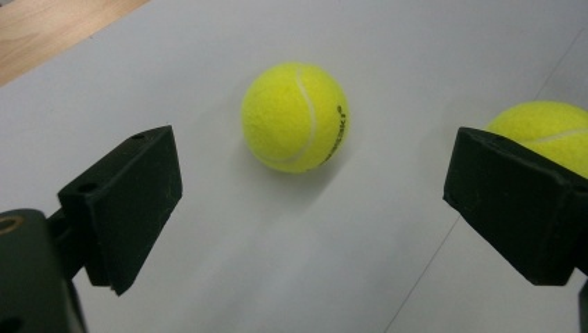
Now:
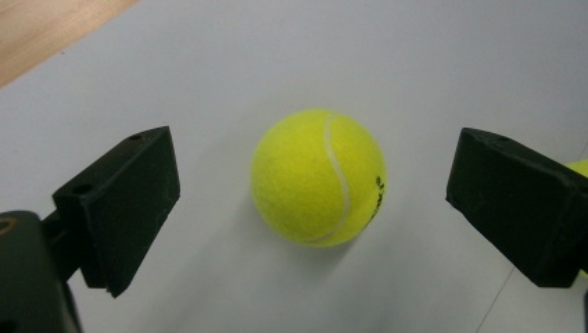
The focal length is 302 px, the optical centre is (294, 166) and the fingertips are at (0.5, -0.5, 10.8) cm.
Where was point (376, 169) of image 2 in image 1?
[339, 102]
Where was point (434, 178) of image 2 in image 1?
[397, 124]
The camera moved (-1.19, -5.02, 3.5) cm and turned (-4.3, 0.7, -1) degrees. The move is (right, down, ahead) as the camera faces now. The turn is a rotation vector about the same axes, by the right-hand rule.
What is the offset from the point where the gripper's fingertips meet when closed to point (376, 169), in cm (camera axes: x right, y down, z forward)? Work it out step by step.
Same point in image 1: (339, 102)
Lens distortion: small
Without the rotation = (339, 102) rotated by (4.3, -0.7, 1) degrees = (337, 79)
Disparity in y = 79 − 169 = -90 px
Pixels from centre = 79 − 166 = -87 px
Depth = (focal length × move down − pixels from centre × move ahead) ÷ disparity = (302 × (-5.02) − (-87) × 3.5) ÷ (-90) = (-1516.04 − (-304.5)) ÷ (-90) = -1211.54 ÷ (-90) = 13.5 cm
Right of the camera = (x − centre x) × depth ÷ focal length = (376 − 294) × 13.5 ÷ 302 = 3.7 cm
Down from the camera = (y − centre y) × depth ÷ focal length = (169 − 166) × 13.5 ÷ 302 = 0.1 cm
From the fingertips = (right, down, depth) − fingertips = (3.7, 0.1, 13.5) − (0.5, -0.5, 10.8) = (3.2, 0.6, 2.7) cm
Between the fingers? no
